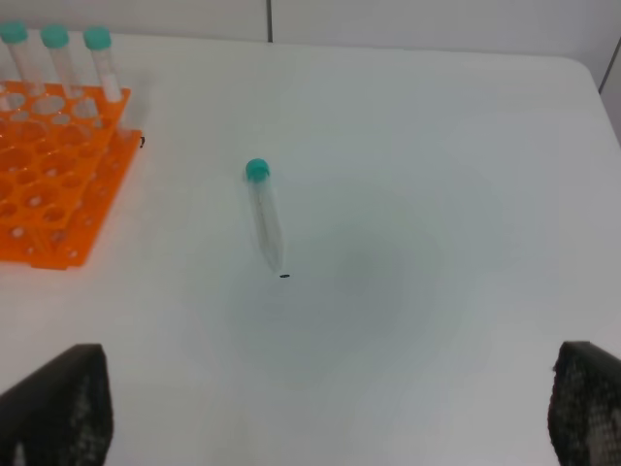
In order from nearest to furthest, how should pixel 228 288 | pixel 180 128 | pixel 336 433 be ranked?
pixel 336 433
pixel 228 288
pixel 180 128

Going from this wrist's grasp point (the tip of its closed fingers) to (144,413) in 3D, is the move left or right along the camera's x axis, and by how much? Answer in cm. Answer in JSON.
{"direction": "left", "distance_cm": 10.5}

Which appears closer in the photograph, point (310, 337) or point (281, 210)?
point (310, 337)

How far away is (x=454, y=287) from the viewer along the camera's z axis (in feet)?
1.406

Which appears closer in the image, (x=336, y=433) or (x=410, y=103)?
(x=336, y=433)

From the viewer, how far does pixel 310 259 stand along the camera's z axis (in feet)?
1.459

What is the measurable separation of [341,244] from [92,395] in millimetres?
351

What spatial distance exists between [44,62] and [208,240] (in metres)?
0.282

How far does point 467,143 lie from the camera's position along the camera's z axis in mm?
535

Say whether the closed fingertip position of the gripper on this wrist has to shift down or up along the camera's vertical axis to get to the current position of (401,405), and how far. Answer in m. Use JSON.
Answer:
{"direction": "down", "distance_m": 0.076}

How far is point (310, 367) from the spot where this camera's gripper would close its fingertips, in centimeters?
27.1

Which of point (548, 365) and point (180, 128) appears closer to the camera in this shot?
point (548, 365)

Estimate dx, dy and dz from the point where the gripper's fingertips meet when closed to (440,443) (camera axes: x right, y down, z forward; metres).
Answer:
(0.073, 0.093, 0.231)

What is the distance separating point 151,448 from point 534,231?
0.318 m

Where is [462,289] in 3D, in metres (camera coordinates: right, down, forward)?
(0.108, 0.040, 0.427)

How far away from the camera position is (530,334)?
40.2 centimetres

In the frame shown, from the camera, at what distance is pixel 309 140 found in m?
0.537

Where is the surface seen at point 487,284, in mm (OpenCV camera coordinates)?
(127, 37, 430)

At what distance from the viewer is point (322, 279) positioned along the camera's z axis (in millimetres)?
432

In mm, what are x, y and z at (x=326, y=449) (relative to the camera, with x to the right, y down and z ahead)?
(8, 126, 348)

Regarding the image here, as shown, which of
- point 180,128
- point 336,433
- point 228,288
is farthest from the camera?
point 180,128

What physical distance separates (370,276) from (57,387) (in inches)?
13.67

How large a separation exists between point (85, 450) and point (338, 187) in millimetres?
400

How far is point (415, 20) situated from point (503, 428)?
426 millimetres

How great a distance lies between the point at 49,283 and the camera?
16.76 inches

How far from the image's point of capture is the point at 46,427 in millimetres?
94

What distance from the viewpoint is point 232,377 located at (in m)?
0.379
